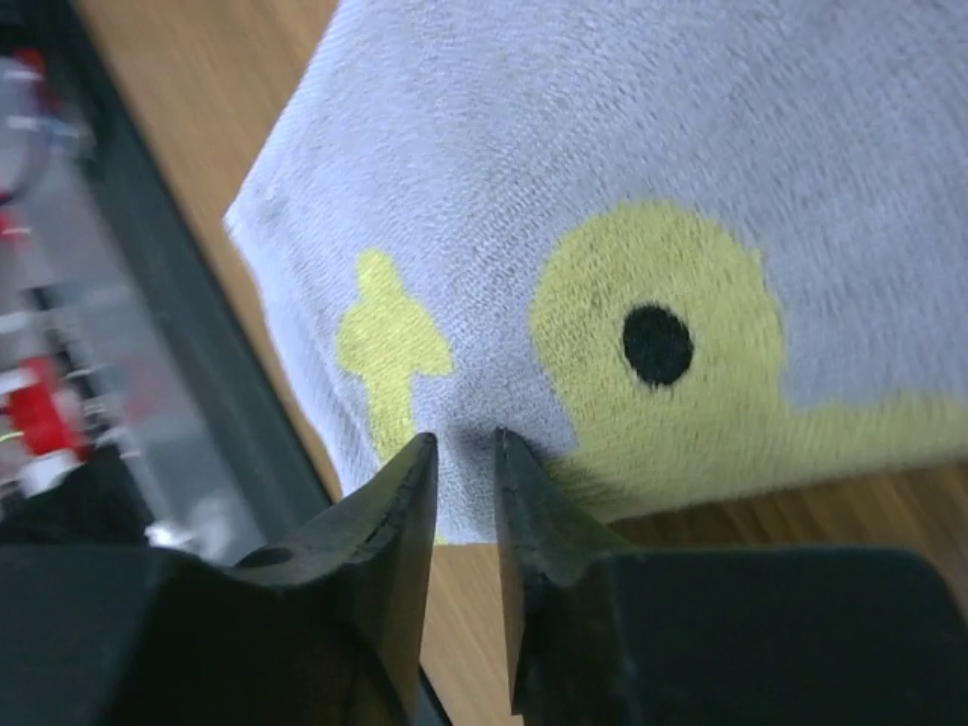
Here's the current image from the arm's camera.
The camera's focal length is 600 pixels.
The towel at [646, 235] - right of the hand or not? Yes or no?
Yes.
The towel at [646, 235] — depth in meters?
Around 0.096 metres.
